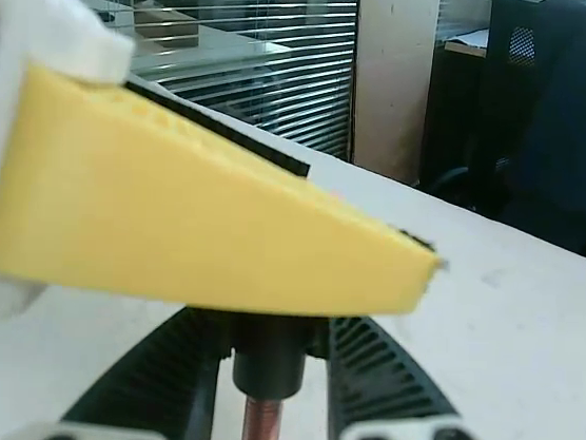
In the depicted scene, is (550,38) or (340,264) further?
(550,38)

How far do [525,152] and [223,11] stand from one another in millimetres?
690

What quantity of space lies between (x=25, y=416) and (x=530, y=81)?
0.562m

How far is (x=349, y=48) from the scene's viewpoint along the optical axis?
124.5cm

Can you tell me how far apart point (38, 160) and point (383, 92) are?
142.5 centimetres

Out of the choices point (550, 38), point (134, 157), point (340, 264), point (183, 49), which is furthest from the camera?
point (183, 49)

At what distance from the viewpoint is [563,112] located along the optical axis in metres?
0.452

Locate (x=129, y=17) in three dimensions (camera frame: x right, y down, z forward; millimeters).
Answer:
(-271, -335, 789)

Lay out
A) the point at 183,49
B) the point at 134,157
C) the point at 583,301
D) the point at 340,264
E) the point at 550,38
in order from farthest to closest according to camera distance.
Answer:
the point at 183,49
the point at 550,38
the point at 583,301
the point at 340,264
the point at 134,157

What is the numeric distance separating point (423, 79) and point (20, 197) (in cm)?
171.6

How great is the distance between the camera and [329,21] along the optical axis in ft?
3.886

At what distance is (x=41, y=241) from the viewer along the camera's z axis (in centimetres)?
6.4

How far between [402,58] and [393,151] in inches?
11.47

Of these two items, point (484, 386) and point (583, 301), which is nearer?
point (484, 386)

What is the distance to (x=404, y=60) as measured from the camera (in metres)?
1.482

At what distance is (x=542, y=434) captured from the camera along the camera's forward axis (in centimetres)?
25.5

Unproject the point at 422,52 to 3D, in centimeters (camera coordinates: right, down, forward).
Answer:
(42.7, -55.5, 157.9)

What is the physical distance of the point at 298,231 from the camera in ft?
0.264

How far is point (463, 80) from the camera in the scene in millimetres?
1813

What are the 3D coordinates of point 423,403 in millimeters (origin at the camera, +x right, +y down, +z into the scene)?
(23, 33, 86)

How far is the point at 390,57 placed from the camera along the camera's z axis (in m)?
1.398
